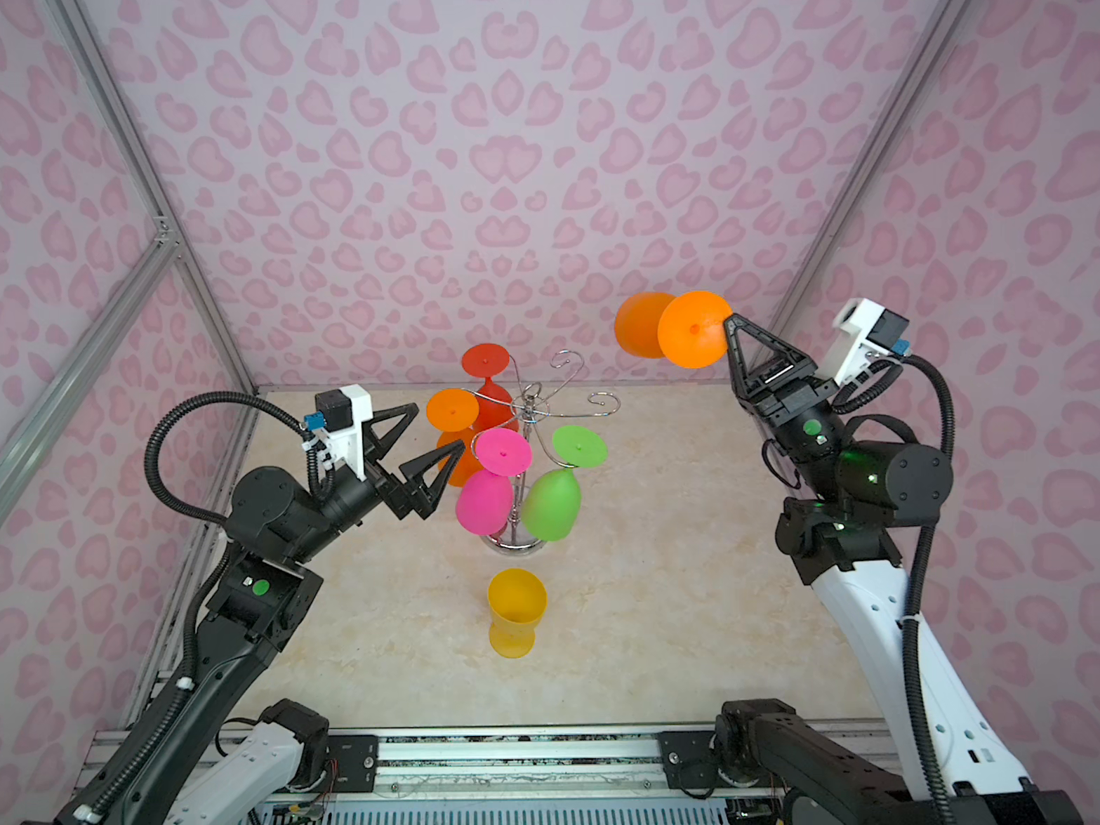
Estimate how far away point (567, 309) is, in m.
1.10
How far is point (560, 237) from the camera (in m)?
0.99
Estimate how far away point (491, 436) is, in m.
0.69
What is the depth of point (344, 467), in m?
0.55
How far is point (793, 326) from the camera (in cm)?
110.8
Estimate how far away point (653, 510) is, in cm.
101.9
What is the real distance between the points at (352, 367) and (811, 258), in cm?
96.9
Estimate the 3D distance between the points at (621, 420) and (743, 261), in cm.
39.3
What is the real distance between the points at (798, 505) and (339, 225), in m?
0.85
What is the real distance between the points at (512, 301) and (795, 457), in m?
0.69
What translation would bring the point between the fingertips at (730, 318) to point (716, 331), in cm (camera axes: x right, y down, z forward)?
-1.2, 1.2, 0.4
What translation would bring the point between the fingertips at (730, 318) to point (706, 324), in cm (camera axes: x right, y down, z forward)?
-2.2, 0.5, 0.3
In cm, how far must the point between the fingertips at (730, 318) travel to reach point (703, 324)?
2.5
